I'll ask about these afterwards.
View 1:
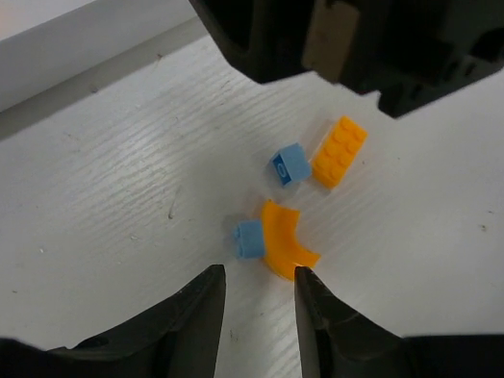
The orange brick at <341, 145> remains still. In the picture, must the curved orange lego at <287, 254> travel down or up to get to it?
up
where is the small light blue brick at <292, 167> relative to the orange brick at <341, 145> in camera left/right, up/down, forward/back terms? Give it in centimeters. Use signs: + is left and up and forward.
2.4, -1.3, -1.4
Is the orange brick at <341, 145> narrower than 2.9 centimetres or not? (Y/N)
Y.
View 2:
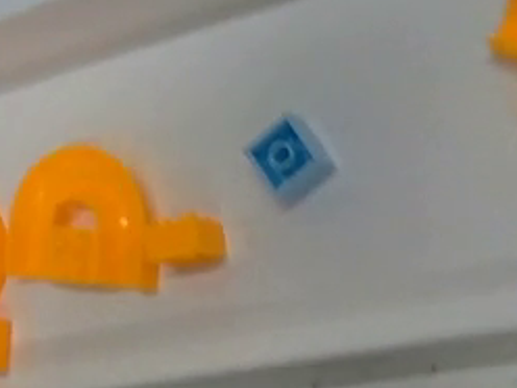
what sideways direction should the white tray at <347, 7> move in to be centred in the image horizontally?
left
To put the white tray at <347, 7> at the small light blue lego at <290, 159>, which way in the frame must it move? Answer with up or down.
down
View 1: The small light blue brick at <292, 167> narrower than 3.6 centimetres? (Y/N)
Y.
